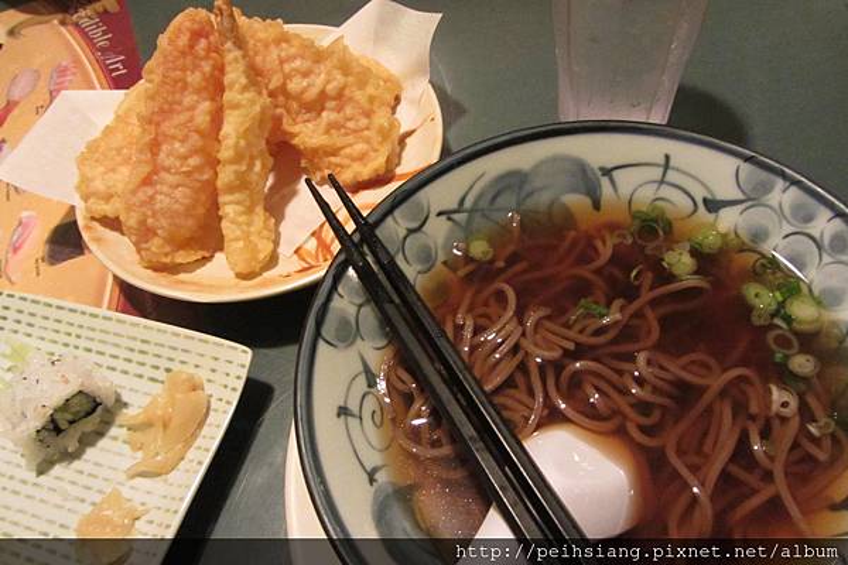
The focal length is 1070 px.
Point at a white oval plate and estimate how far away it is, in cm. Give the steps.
Position in the image: (286, 267)
Edge pixels: (139, 287), (441, 149)
Span in pixels = √((441 − 139)² + (287 − 149)²) = 332 px
Actual span ≈ 17.8 cm
Depth = focal length × actual span / span in pixels = 1070 × 17.8 / 332 = 57.4 cm
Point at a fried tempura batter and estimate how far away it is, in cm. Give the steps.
Position in the image: (177, 147)
Edge pixels: (166, 263), (191, 9)
Span in pixels = √((191 − 166)² + (263 − 9)²) = 255 px
Actual span ≈ 13.7 cm
Depth = focal length × actual span / span in pixels = 1070 × 13.7 / 255 = 57.5 cm
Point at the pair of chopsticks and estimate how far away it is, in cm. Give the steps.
Position in the image: (451, 384)
Edge pixels: (310, 181), (556, 540)
Span in pixels = √((556 − 310)² + (540 − 181)²) = 435 px
Actual span ≈ 17.6 cm
Depth = focal length × actual span / span in pixels = 1070 × 17.6 / 435 = 43.3 cm
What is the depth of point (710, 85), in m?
0.633
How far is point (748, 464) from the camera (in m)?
0.456
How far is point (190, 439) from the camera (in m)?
0.517
